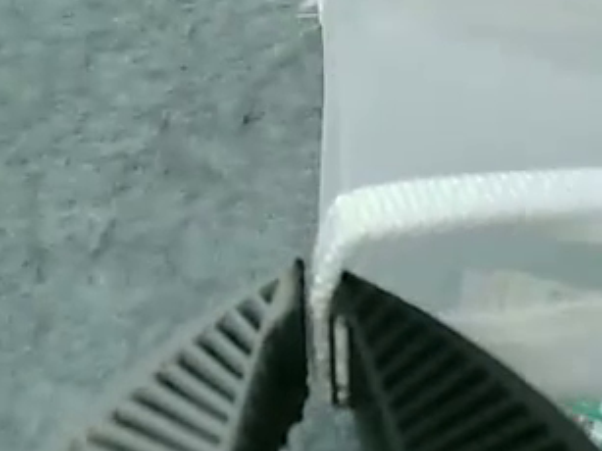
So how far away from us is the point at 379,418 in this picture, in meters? ~0.10 m
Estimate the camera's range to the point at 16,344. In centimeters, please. ~24 cm
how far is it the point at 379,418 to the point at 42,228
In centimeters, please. ~18 cm
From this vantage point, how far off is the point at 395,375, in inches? ~4 in
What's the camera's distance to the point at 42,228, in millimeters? ~259 mm
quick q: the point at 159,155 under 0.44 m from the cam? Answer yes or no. yes
